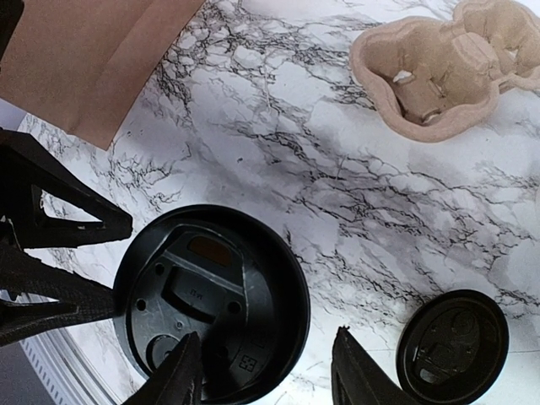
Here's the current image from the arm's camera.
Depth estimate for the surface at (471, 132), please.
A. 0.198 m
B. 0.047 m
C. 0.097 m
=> A
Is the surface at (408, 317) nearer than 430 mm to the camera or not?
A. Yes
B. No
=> A
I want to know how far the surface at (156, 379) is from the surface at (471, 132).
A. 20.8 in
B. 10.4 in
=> B
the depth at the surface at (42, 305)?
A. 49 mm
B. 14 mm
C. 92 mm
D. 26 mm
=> C
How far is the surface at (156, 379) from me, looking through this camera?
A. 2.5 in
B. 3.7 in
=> A
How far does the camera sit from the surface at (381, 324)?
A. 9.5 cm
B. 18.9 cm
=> B
